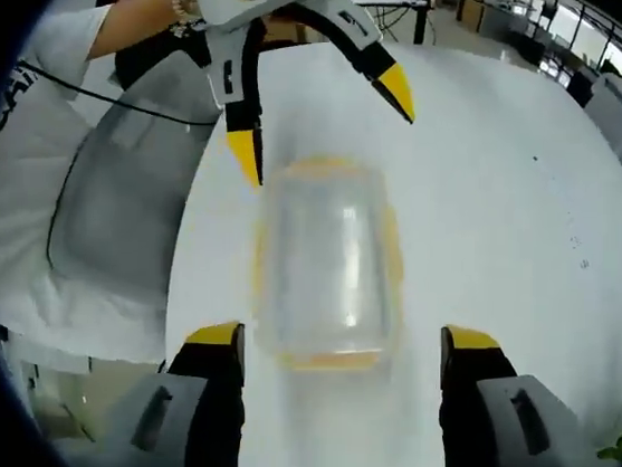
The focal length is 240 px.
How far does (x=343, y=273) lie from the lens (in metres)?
0.241

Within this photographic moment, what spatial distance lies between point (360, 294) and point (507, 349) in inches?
7.31

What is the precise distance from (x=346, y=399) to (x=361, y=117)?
0.384 metres

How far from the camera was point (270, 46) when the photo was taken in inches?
34.45

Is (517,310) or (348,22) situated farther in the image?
(517,310)

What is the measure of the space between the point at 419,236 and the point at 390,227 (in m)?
0.035

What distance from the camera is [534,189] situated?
24.0cm

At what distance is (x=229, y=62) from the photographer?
12.5 centimetres

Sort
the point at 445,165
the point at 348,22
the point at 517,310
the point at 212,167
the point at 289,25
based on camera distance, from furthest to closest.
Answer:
the point at 289,25
the point at 212,167
the point at 445,165
the point at 517,310
the point at 348,22

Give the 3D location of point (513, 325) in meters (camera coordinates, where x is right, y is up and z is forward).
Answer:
(0.221, -0.108, 0.177)

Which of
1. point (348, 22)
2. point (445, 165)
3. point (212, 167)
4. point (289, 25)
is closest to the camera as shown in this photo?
point (348, 22)

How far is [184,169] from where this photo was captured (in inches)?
13.80

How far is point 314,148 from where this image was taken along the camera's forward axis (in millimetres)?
324

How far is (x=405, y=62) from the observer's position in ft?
1.414

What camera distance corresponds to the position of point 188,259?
27.9 centimetres

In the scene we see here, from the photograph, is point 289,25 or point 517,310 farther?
point 289,25

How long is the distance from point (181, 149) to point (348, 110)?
0.964ft

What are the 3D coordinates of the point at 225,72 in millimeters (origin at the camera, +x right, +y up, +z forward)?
(-64, 110, 129)

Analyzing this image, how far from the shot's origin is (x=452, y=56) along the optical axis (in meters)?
0.448

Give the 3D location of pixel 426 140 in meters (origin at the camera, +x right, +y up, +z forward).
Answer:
(0.170, 0.141, 0.305)

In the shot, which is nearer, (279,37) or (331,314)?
(331,314)

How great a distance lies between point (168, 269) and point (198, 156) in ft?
0.678

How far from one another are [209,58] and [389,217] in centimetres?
23.9
